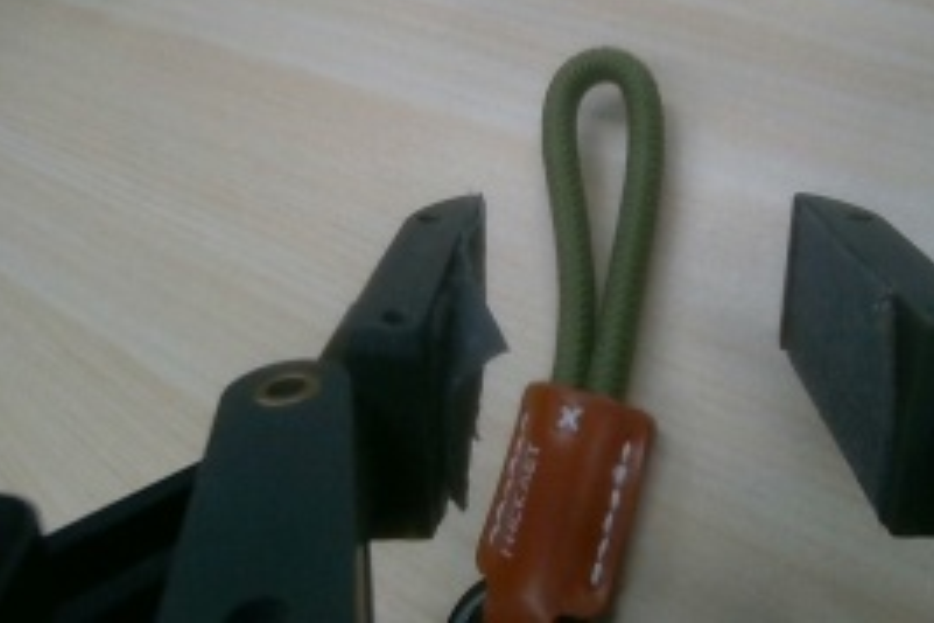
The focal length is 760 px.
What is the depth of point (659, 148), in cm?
15.0
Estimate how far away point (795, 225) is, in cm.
10.2
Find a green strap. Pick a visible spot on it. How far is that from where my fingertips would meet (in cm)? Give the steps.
Where the fingertips would meet: pixel (628, 247), depth ~ 11.2 cm
Green strap: pixel (599, 334), depth ~ 13.9 cm
Forward = object depth - fingertip depth = 13.9 - 11.2 = 2.7 cm
Right of the fingertips ~ -0.3 cm
Down from the fingertips ~ 1.7 cm
Distance = sqrt(forward**2 + right**2 + down**2) = sqrt(2.7**2 + (-0.3)**2 + 1.7**2) = 3.2 cm
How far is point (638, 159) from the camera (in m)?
0.149
